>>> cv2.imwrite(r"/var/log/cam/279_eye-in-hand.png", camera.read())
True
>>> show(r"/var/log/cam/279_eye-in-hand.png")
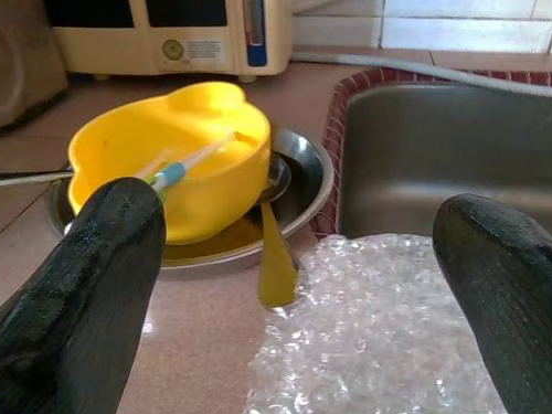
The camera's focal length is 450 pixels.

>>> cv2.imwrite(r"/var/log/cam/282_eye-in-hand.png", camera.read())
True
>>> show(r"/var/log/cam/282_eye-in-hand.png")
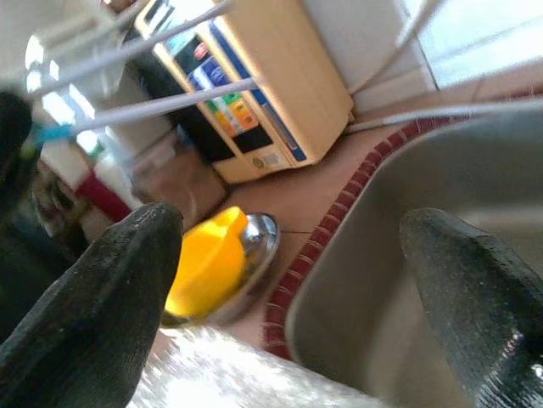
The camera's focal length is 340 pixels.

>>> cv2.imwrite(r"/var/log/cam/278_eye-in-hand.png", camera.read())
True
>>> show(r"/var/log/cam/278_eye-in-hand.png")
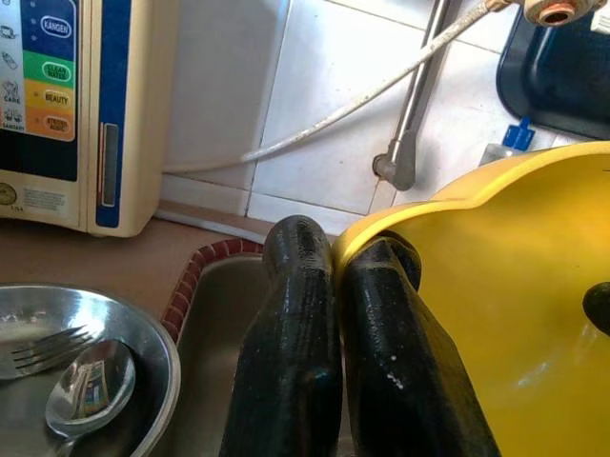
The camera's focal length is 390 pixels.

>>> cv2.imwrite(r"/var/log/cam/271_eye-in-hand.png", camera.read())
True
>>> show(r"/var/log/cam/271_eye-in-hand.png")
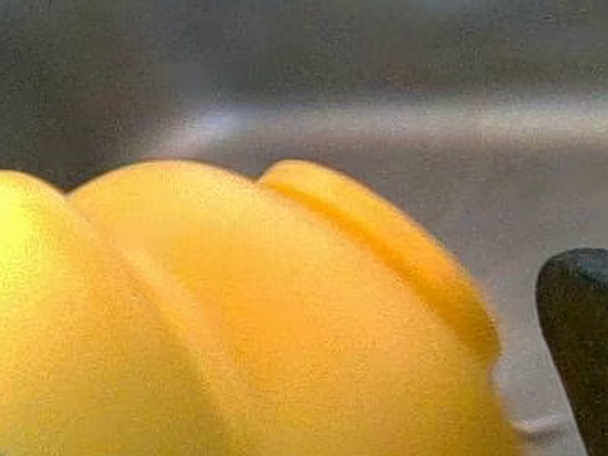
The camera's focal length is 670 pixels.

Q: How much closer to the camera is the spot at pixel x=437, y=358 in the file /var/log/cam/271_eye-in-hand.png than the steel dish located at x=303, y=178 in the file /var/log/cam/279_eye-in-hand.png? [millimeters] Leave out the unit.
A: 194
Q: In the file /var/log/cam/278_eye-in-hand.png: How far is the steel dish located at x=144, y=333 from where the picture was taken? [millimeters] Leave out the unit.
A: 229
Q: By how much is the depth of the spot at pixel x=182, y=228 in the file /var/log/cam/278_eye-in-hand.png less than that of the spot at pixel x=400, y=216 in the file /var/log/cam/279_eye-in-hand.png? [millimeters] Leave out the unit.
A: 70
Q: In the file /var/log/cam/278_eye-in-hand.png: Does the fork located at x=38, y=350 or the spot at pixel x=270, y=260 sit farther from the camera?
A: fork located at x=38, y=350
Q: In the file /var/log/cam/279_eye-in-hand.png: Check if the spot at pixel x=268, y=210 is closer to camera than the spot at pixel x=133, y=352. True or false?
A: false
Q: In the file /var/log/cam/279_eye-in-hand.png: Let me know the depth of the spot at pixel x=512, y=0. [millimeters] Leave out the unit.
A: 479
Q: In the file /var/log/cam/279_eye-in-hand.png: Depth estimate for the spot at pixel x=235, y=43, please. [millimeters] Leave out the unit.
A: 391
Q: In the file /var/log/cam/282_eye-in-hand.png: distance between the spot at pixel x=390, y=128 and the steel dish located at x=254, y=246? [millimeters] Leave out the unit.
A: 237
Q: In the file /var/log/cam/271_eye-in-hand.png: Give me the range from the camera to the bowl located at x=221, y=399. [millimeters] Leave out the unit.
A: 66
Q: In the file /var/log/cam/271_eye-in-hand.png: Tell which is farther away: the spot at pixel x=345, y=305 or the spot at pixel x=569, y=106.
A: spot at pixel x=569, y=106
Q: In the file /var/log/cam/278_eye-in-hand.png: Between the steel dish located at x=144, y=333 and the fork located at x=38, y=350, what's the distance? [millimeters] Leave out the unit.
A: 54
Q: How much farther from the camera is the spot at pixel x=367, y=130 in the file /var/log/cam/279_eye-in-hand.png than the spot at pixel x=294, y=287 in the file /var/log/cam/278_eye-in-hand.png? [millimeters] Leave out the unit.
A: 396
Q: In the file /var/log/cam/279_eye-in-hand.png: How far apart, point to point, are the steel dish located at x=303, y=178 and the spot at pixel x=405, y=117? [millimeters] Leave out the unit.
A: 240
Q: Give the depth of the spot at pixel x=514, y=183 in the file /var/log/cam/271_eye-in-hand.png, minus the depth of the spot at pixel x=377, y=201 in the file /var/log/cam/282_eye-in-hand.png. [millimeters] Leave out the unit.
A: -73
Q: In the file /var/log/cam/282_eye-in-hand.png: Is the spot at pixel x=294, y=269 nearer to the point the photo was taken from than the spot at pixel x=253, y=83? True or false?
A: true
